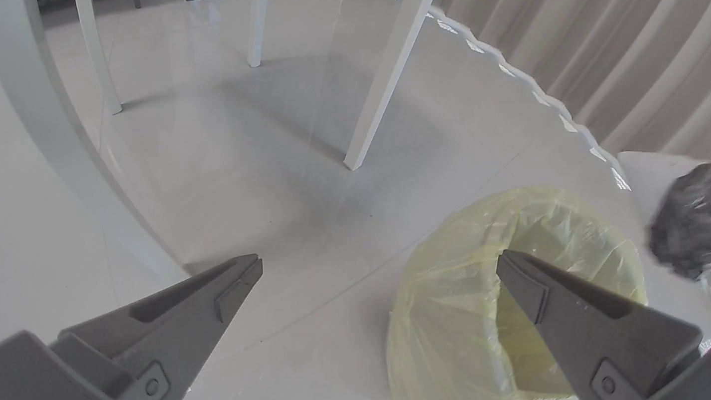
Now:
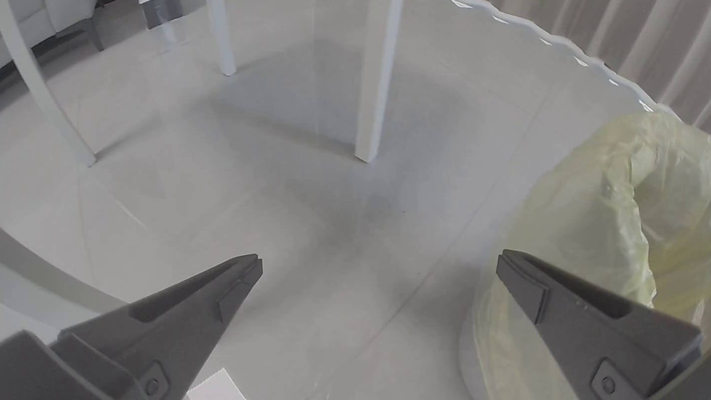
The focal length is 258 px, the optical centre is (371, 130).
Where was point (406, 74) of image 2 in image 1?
[404, 103]
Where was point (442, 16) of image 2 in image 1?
[451, 56]
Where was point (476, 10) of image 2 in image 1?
[486, 56]
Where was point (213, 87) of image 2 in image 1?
[237, 73]
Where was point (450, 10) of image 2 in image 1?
[462, 51]
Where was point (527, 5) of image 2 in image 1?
[532, 63]
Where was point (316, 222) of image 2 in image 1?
[299, 207]
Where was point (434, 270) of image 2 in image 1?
[382, 267]
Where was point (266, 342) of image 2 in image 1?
hidden
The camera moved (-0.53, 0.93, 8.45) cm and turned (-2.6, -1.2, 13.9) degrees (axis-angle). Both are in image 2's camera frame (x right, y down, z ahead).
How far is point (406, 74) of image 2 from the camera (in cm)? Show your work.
Match in image 1: (404, 103)
Lens distortion: small
Without the rotation = (404, 103) rotated by (2.6, 1.2, -13.9) degrees = (401, 83)
Disparity in y = 83 − 74 = 9 px, too small to triangulate
Depth ≈ 60.0 cm
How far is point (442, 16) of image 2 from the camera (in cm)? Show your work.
Match in image 1: (451, 56)
Lens distortion: too large to triangulate
Depth ≈ 94.4 cm
